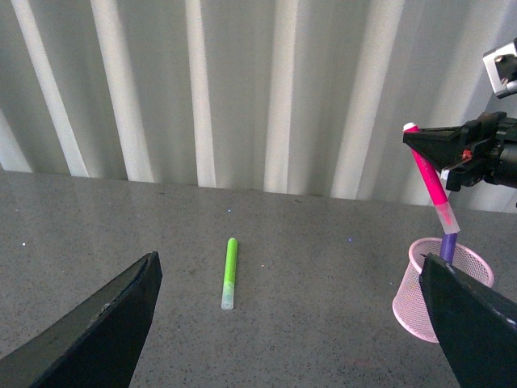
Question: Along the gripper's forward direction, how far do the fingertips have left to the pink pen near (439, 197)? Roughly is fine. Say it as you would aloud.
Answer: nine inches

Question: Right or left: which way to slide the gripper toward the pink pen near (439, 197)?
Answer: right

